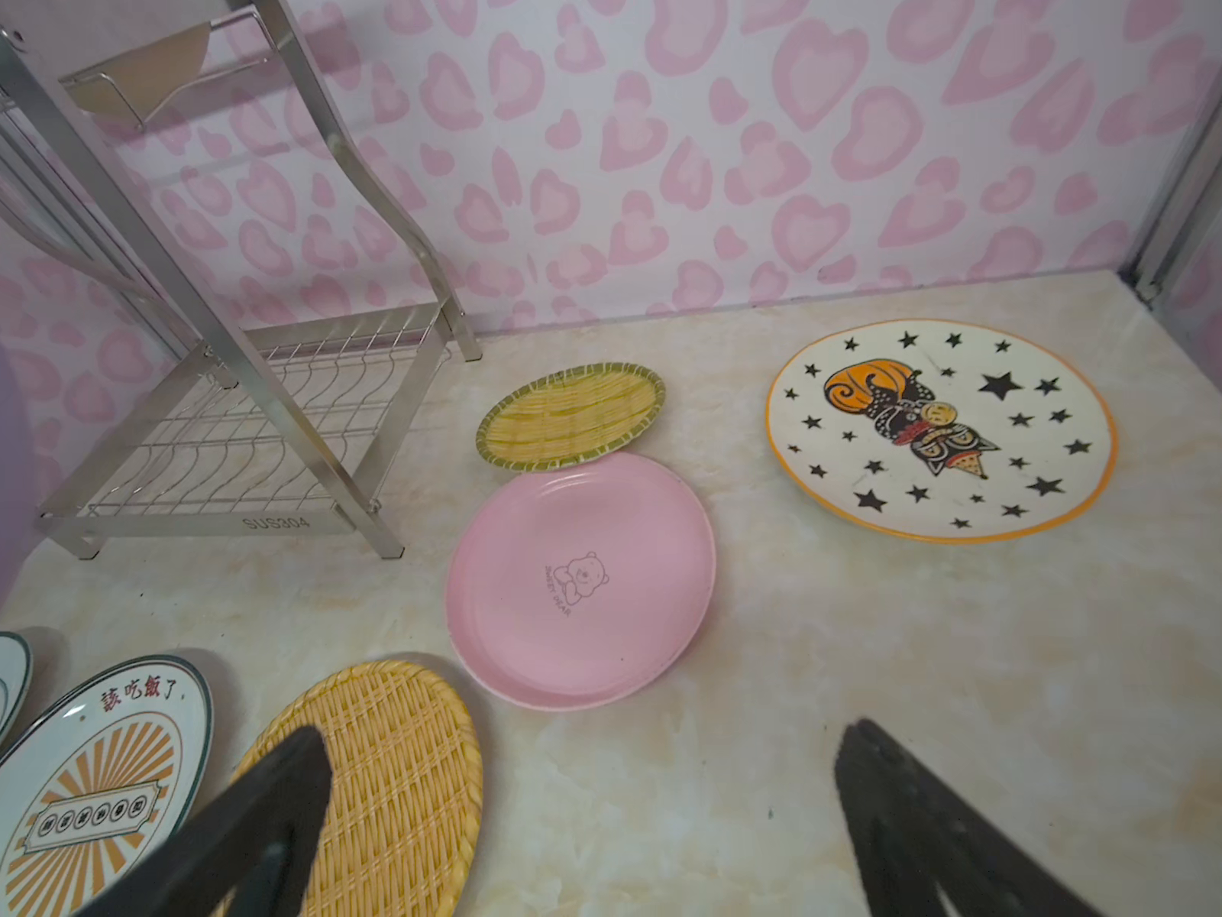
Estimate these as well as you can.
Suppose two grippers wait at opposite side edges of the image. Which one, left or right, has the longer reach to the sunburst plate at (80,795)? Answer in JSON.
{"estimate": "right"}
Which side should I shove the sunburst plate at (80,795) from, left or right, so it slides out of the frame across the closer side edge? Answer in JSON.
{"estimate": "right"}
